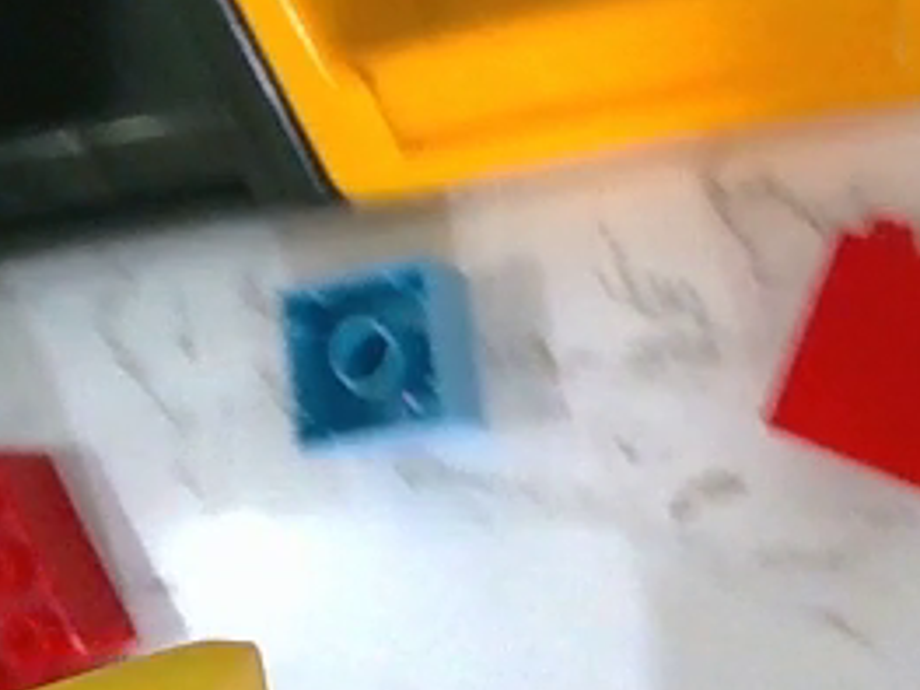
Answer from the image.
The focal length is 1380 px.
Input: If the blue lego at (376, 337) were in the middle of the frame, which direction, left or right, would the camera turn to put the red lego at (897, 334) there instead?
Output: right
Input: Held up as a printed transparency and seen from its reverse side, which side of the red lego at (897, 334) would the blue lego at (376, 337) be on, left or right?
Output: right
